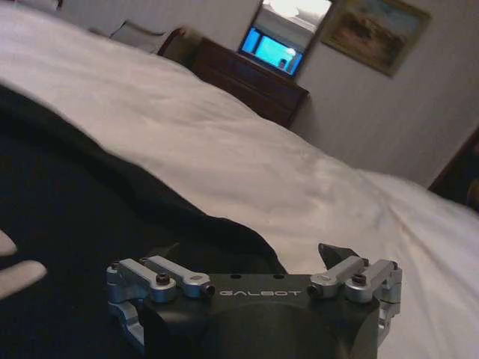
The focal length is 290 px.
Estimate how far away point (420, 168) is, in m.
3.008
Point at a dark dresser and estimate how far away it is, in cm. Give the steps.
Pixel: (273, 96)
Endpoints: (195, 58), (298, 109)
Size in the image = √((298 − 195)² + (109 − 58)²) = 115 px
Real size ≈ 112.9 cm
Distance = focal length × real size ÷ size in the image = 290 × 112.9 ÷ 115 = 284.7 cm
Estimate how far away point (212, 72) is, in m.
2.859
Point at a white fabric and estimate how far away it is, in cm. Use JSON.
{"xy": [236, 164], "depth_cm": 44.9}
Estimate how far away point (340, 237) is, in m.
0.412
